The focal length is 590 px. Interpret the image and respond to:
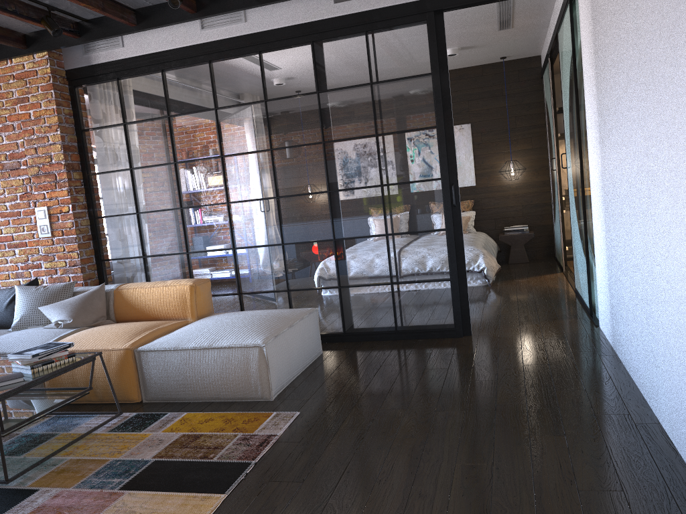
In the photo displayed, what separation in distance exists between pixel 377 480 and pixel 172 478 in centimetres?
90

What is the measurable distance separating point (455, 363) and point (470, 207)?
193 inches

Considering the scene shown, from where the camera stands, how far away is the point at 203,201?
192 inches

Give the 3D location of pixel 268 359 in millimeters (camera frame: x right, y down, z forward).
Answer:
(-432, 573, 3465)

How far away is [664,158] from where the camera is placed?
2.20 meters

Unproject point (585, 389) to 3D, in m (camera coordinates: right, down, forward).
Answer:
(1.27, 0.68, 3.11)

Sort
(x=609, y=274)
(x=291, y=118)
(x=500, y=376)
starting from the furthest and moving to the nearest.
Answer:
(x=291, y=118) > (x=609, y=274) > (x=500, y=376)

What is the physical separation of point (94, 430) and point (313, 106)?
8.90ft

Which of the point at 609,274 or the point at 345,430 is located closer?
the point at 345,430

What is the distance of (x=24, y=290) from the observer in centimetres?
460

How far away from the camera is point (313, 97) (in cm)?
451

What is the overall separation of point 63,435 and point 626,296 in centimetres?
314

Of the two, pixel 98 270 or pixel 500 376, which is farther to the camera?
pixel 98 270

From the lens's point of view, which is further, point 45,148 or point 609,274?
point 45,148

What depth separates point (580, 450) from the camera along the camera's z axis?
8.00ft

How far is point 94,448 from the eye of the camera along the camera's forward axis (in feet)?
9.88

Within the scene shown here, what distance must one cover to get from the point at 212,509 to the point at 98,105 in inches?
153

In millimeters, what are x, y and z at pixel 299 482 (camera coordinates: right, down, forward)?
(-176, 906, 2422)

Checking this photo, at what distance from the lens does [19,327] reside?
446 cm

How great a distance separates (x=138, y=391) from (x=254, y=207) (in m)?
1.73

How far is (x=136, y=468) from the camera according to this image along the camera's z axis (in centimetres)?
272

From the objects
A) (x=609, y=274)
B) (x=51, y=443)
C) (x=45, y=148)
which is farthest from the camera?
(x=45, y=148)

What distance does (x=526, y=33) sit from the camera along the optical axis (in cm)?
667
